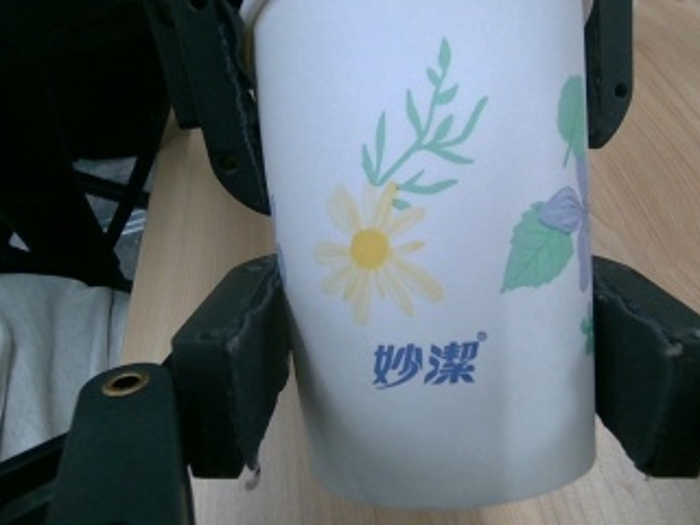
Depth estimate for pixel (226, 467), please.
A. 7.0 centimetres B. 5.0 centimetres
A
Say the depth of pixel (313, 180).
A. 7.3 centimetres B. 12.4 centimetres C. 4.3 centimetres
A
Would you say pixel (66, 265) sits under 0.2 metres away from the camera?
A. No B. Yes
A
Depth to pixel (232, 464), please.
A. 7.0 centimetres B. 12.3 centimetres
A
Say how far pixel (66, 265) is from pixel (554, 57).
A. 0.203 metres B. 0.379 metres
B
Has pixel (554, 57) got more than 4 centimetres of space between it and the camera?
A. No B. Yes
B
